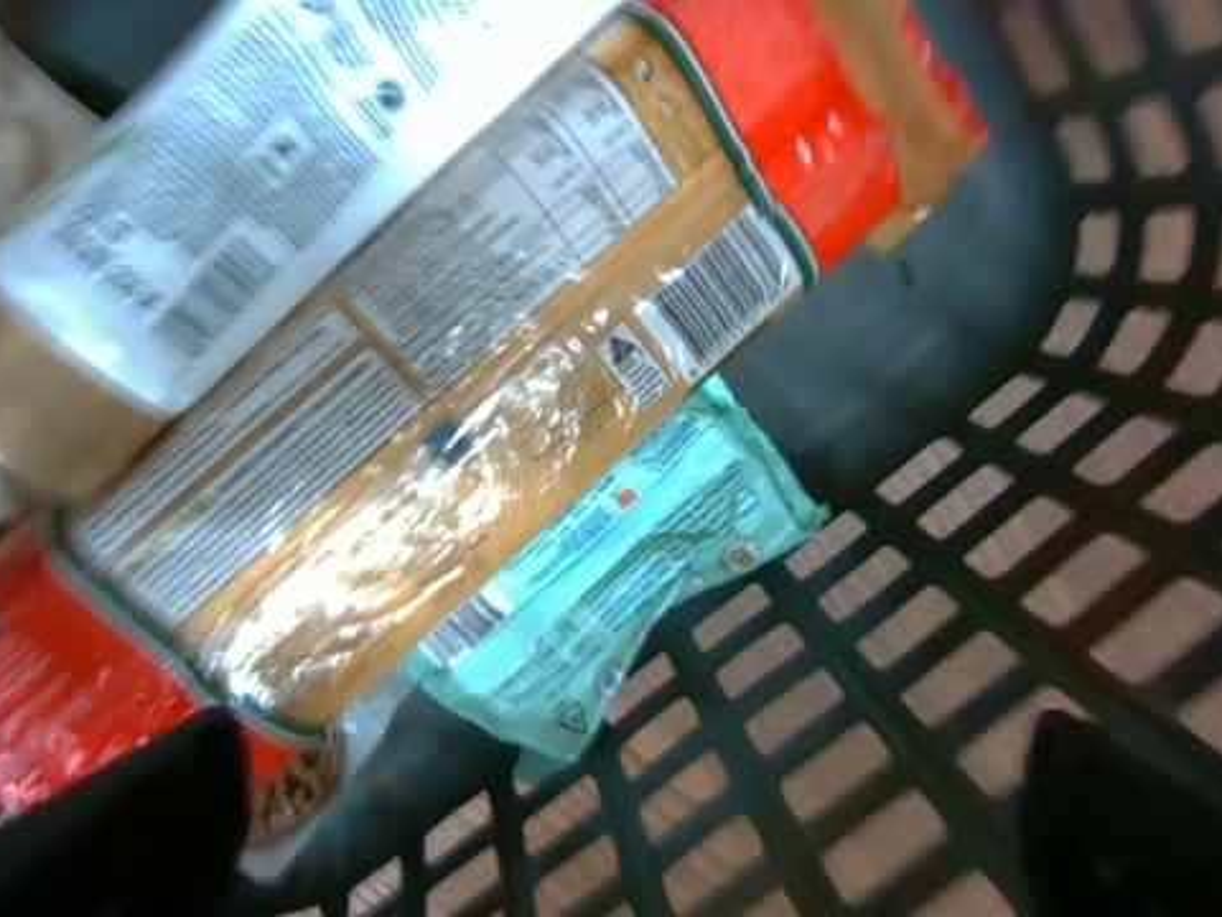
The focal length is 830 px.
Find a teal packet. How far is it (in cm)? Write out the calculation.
Location: (698, 510)
Opposite edges: (474, 722), (775, 448)
Apparent span = sqrt((775 - 474)^2 + (722 - 448)^2) = 407 px
Actual span: about 12.3 cm
Depth = focal length * actual span / apparent span = 830 * 12.3 / 407 = 25.1 cm
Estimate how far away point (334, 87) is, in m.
0.173
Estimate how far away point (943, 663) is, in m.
0.198
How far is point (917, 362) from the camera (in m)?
0.270
